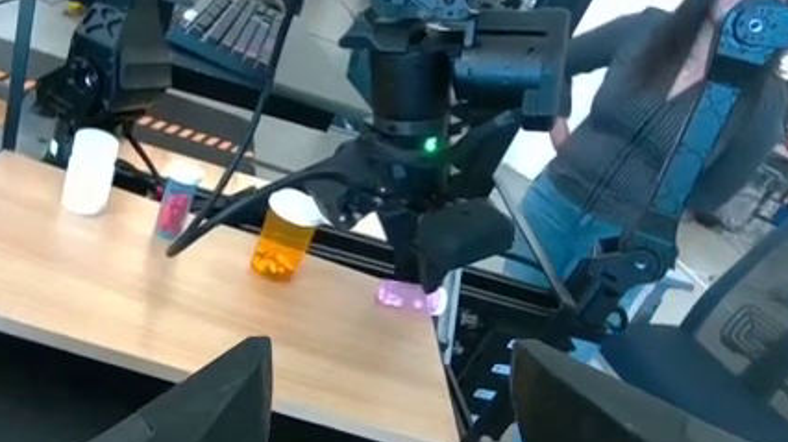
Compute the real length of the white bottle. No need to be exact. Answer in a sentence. That's around 65 millimetres.
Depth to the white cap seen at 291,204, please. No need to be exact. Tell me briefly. Roughly 484 millimetres.
